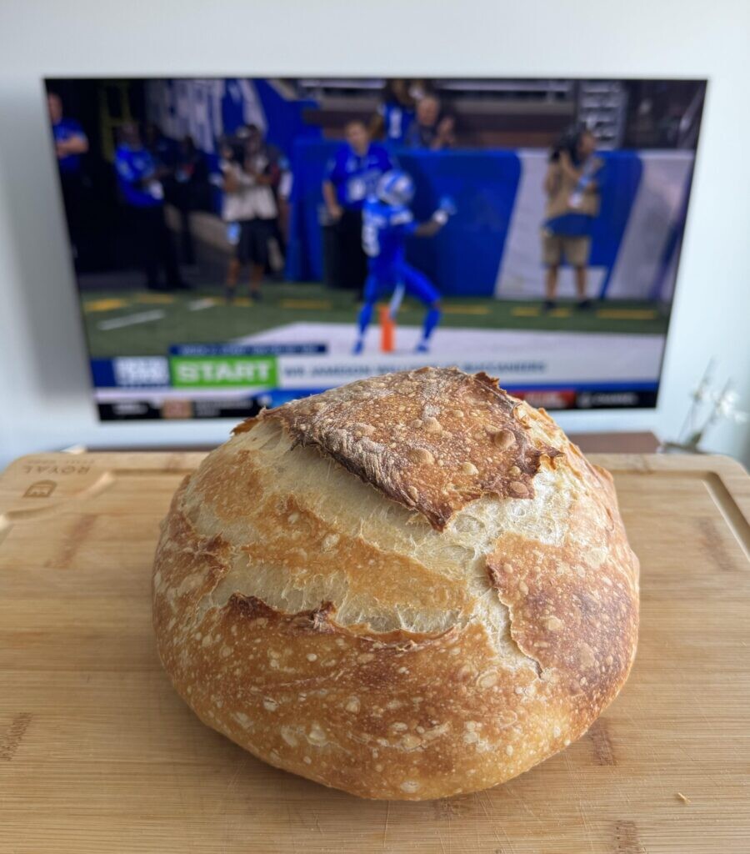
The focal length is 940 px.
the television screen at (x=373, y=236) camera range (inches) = 70.1
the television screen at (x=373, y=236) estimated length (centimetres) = 115.0
